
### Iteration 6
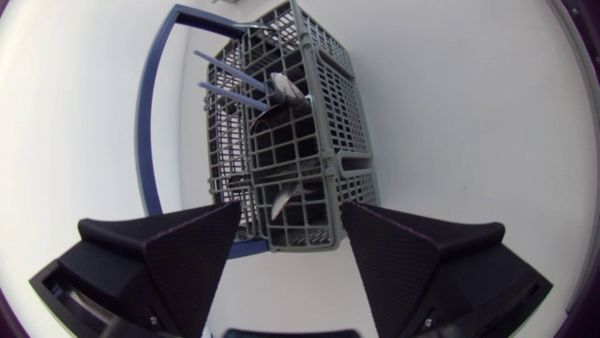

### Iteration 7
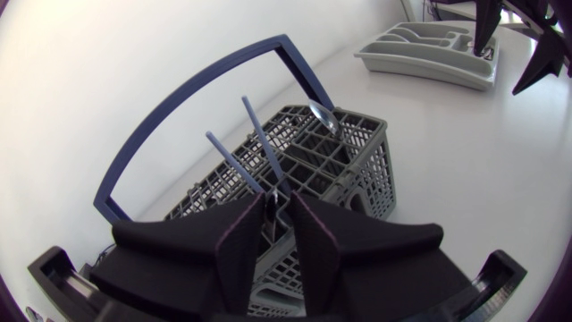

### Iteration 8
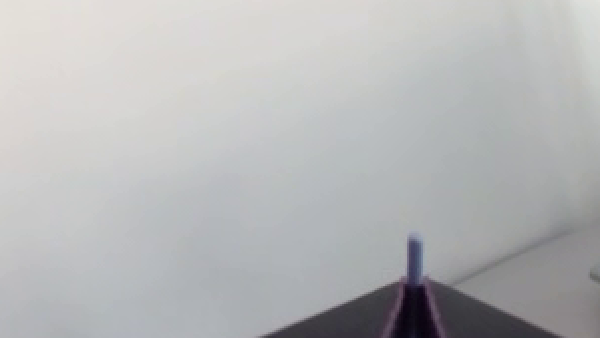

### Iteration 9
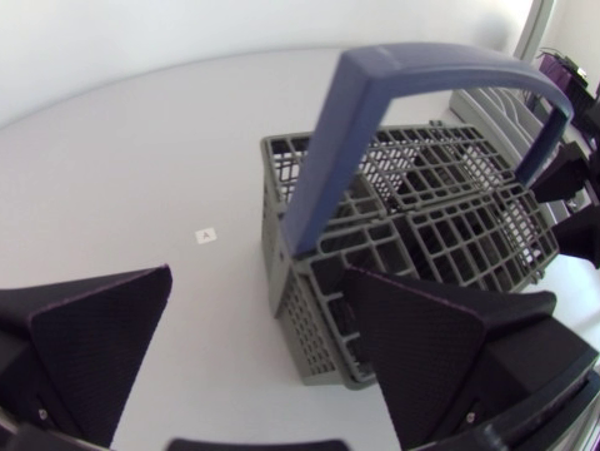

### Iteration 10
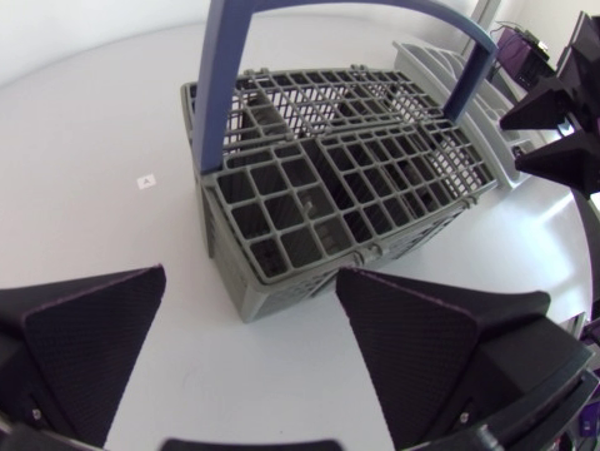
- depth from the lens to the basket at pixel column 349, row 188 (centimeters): 15
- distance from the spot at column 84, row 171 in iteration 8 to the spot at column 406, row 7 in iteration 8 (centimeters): 55
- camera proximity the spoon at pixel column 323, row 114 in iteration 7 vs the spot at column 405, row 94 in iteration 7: spoon at pixel column 323, row 114 in iteration 7
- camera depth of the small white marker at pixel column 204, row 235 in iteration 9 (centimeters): 26
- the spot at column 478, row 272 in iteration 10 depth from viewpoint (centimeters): 30
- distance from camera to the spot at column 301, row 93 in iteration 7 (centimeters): 58
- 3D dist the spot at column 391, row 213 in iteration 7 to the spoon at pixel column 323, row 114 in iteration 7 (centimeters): 15
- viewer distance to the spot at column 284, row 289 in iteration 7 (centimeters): 13
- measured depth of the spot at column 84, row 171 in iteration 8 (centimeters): 59
